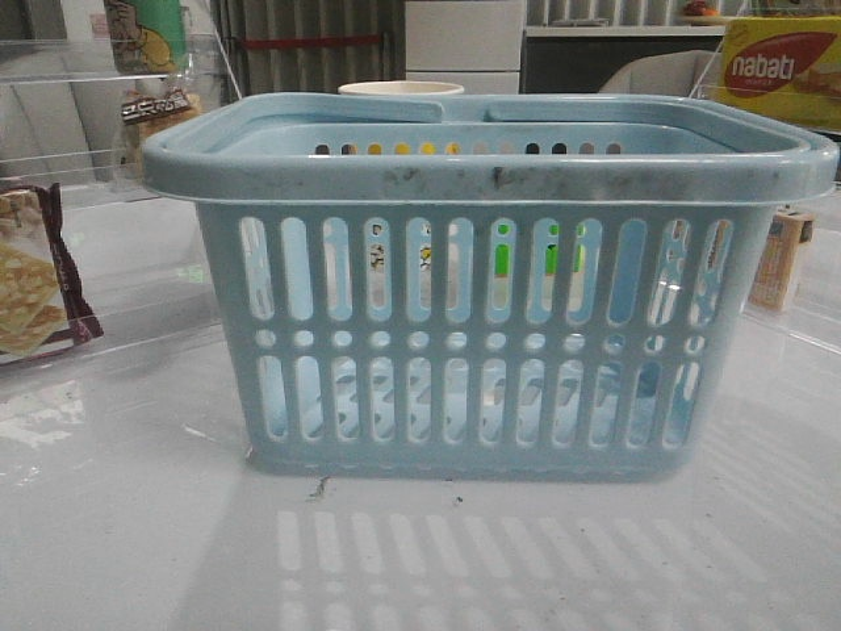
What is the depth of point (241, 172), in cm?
26.3
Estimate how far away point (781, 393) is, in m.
0.437
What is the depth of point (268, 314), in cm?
31.6
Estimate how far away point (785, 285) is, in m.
0.539
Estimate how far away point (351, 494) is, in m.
0.352
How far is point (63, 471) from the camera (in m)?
0.369
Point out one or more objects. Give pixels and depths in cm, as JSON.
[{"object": "bagged bread in clear wrapper", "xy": [145, 113], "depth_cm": 54.4}, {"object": "beige armchair background", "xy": [685, 74], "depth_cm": 163.0}, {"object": "yellow nabati wafer box", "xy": [787, 69], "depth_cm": 58.7}, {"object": "brown cracker snack bag", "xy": [44, 304], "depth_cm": 47.1}, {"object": "beige small carton box", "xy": [794, 228], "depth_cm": 52.2}, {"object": "white paper cup", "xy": [409, 87], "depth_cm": 67.8}]
